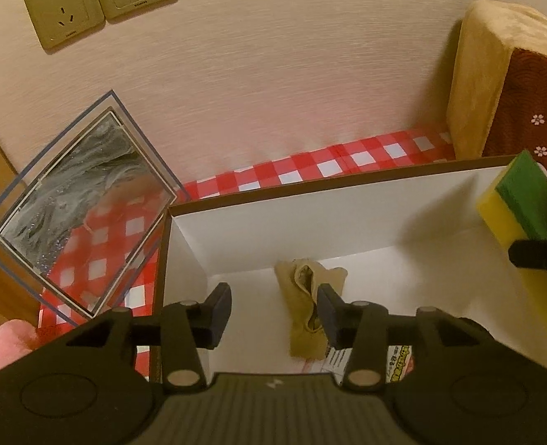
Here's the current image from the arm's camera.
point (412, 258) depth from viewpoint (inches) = 12
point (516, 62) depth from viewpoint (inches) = 7
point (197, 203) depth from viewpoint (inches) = 10
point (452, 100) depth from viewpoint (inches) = 15
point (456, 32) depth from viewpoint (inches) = 13
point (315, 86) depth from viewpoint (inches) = 15
